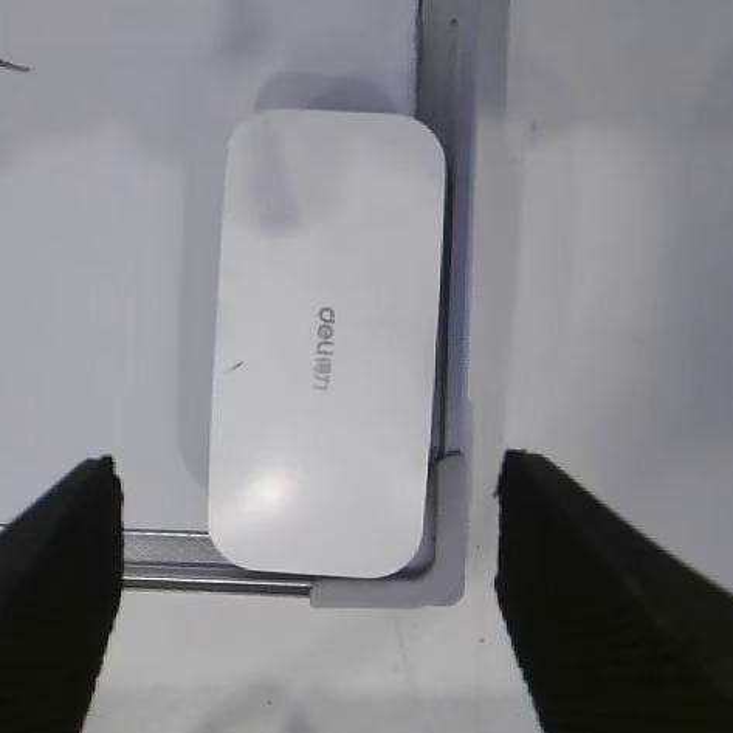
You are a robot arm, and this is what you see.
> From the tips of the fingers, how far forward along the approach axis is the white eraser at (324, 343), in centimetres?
8.9 centimetres
